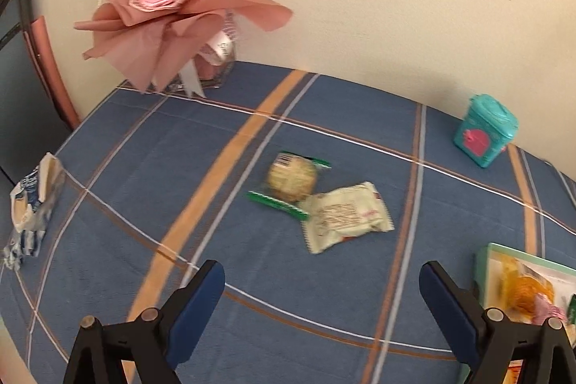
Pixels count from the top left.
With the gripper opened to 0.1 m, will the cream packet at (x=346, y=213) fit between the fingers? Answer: yes
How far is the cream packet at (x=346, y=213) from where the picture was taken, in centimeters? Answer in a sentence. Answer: The cream packet at (x=346, y=213) sits 24.2 cm from the camera.
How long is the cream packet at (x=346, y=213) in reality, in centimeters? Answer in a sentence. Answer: At its longest, the cream packet at (x=346, y=213) measures roughly 8.8 cm.
